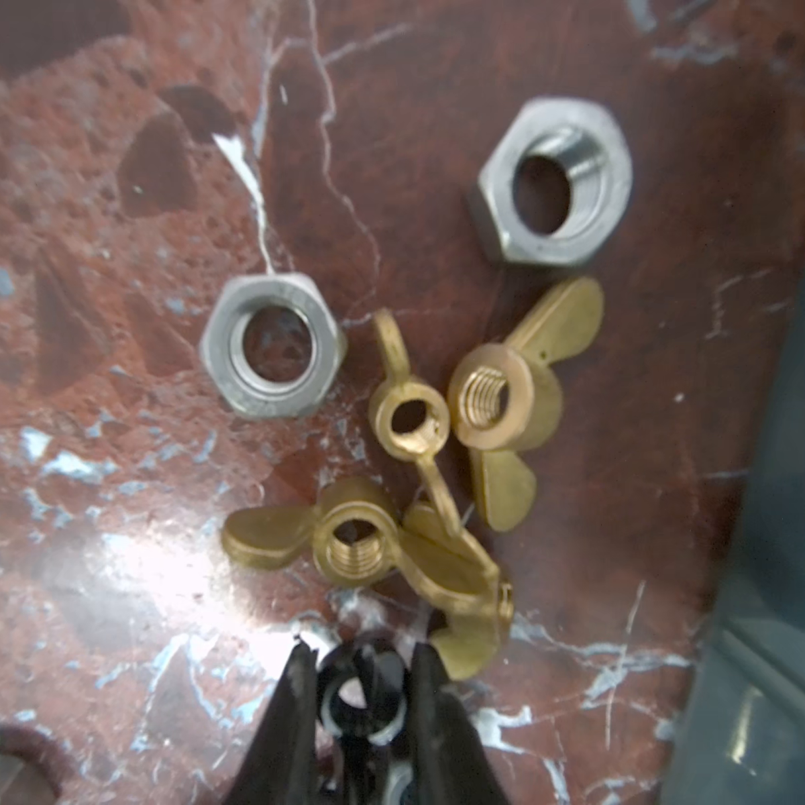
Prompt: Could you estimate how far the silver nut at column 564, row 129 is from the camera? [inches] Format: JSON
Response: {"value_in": 2.9}

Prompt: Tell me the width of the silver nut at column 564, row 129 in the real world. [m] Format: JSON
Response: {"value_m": 0.024}

